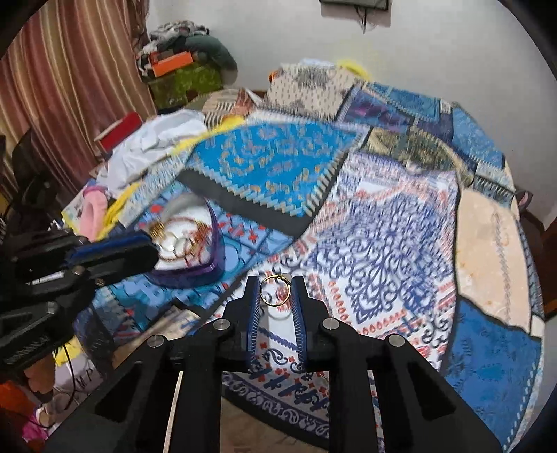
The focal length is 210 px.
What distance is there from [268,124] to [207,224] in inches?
9.24

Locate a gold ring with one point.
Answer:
[275,291]

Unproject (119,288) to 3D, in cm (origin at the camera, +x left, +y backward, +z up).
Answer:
(16.5, -18.5, -6.3)

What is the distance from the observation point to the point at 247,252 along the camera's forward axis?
210 millimetres

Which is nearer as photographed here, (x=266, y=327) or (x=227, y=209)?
(x=266, y=327)

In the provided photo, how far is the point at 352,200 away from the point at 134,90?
1.850 meters

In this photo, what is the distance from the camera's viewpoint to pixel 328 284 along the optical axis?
0.471 feet

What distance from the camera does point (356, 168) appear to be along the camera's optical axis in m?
0.256

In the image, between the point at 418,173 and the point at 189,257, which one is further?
the point at 418,173

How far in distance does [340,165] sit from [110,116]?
1.814 metres

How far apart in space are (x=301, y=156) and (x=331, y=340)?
269mm

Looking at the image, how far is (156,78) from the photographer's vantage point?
1.098 metres

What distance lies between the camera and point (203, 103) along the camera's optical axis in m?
0.947

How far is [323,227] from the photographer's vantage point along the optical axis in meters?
0.207

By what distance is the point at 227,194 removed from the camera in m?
0.264

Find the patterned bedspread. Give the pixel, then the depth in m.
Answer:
[383,244], 0.150 m

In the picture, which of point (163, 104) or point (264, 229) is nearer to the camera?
point (264, 229)

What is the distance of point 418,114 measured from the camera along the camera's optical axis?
18.49 inches

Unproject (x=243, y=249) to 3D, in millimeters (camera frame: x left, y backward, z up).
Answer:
(28, -213, -19)
